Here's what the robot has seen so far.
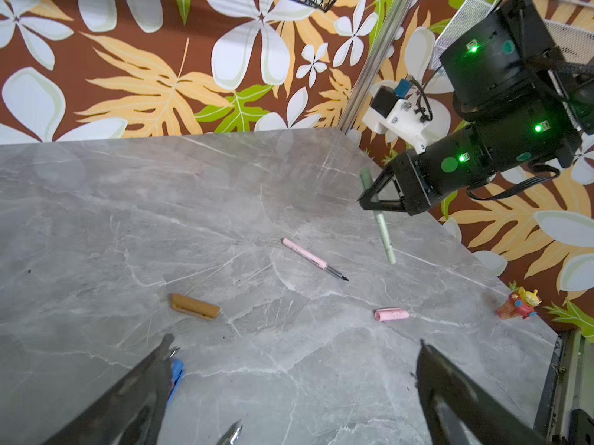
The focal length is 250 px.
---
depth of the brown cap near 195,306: 0.298 m
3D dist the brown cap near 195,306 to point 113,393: 0.244 m
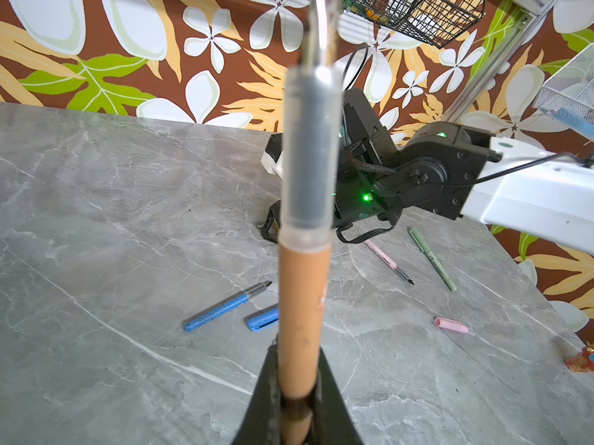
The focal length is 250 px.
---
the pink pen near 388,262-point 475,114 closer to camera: the pink pen near 388,262
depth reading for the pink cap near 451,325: 0.421 m
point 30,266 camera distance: 0.280 m
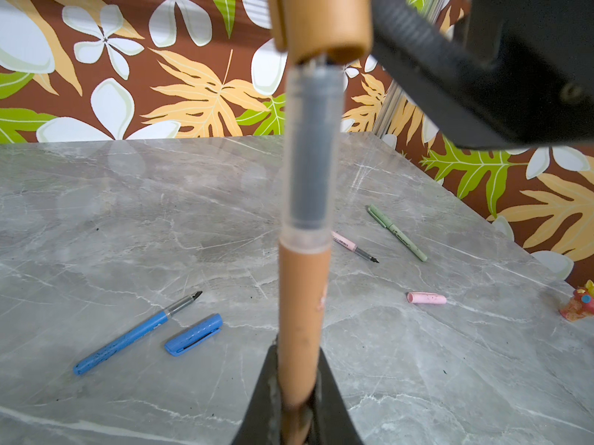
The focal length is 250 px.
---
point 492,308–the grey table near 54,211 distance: 0.650 m
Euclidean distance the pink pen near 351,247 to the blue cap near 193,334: 0.257 m
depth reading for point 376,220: 0.486 m
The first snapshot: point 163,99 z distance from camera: 0.455 m
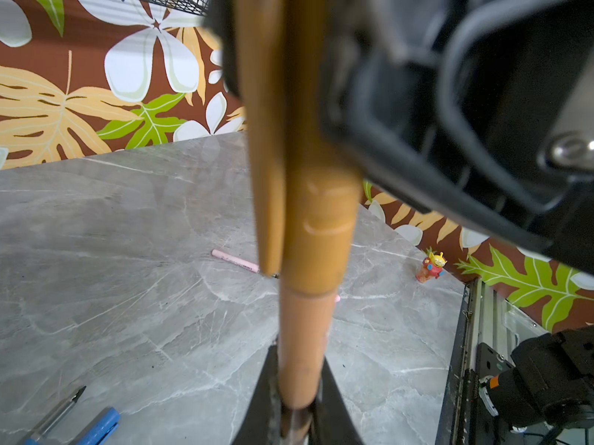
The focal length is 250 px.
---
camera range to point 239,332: 0.343 m
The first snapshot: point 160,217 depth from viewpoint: 0.371 m
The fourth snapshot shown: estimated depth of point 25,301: 0.282 m
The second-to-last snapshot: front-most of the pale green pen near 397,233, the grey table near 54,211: the grey table
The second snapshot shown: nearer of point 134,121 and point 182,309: point 182,309
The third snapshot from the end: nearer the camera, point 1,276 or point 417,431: point 1,276
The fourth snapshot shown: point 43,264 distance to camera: 0.314 m
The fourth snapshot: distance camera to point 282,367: 0.066 m
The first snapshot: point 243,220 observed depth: 0.422 m
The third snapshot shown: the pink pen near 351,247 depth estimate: 0.410 m
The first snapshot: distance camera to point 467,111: 0.250 m
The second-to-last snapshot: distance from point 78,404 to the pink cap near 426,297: 0.406 m
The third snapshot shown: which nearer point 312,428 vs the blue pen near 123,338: point 312,428
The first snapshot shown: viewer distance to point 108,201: 0.358 m
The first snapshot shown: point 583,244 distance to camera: 0.493 m
